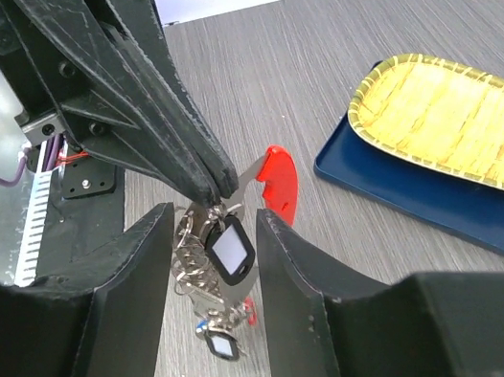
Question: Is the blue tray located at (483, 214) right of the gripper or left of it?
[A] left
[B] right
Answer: [B] right

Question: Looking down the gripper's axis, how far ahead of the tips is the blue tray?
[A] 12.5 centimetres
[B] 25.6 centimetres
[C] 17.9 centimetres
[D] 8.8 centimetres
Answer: [A] 12.5 centimetres

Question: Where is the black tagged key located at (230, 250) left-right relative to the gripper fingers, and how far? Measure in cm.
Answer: 0.7 centimetres to the right

